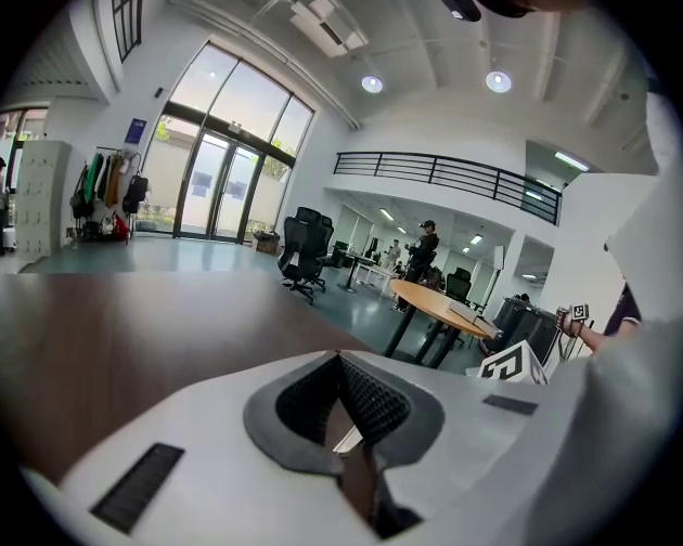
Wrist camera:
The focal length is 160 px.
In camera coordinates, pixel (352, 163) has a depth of 14.5 ft.
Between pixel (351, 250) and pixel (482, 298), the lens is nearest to pixel (351, 250).
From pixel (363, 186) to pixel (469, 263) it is 17.9 ft.
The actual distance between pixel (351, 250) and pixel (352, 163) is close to 9.7 ft.
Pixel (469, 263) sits 19.3 ft from the camera.
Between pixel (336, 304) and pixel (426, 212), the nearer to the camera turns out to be pixel (336, 304).
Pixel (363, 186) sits 13.6 ft from the camera.
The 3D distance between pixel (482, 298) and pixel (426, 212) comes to 15.4 ft.
